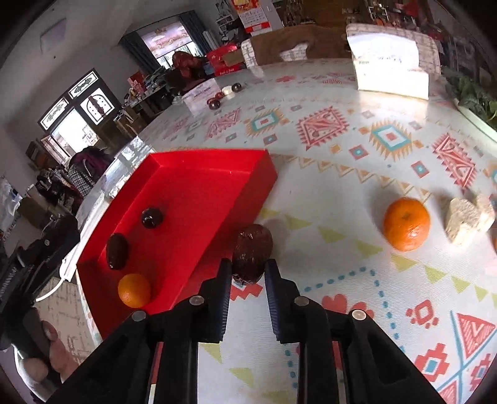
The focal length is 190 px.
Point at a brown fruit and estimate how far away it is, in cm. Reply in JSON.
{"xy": [252, 253], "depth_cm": 11.6}
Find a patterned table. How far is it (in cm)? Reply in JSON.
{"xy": [342, 149], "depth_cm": 17.7}
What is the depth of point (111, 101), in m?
3.34
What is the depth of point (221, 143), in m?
0.28
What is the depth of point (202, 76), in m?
2.82
